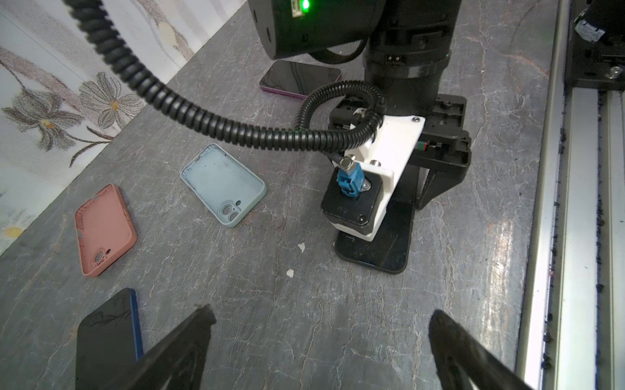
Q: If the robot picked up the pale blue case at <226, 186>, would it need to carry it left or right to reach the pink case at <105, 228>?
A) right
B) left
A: B
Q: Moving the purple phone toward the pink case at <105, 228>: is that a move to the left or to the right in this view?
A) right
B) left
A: B
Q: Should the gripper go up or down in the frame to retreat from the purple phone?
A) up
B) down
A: B
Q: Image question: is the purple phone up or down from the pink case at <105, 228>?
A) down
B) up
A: B
